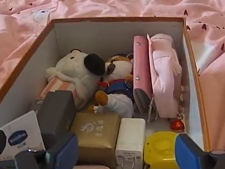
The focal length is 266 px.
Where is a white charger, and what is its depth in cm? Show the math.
Pixel: (130, 143)
Endpoints: (116, 143), (143, 145)
Size in the image = sqrt((143 - 116)^2 + (145 - 143)^2) = 27 px
Physical size ≈ 3.2 cm
Distance = focal length * physical size / size in the image = 266 * 3.2 / 27 = 31.5 cm
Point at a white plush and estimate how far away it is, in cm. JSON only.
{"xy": [76, 68], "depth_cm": 37.7}
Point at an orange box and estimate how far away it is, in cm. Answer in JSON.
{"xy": [196, 85], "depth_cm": 27.5}
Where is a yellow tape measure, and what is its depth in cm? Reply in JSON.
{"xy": [162, 150], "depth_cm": 30.9}
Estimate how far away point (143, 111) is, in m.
0.37
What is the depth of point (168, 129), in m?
0.36
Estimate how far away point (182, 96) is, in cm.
36.8
